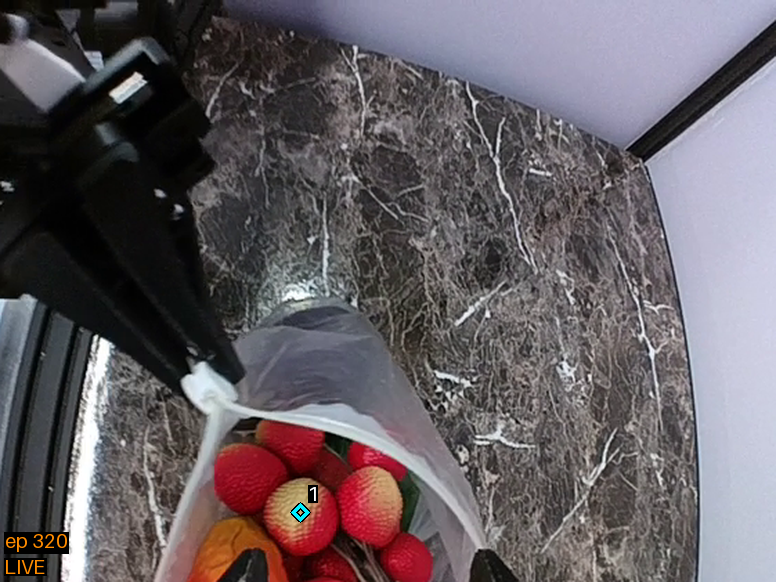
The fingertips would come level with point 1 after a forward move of 8.4 cm.
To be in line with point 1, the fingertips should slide 3.1 cm to the left.
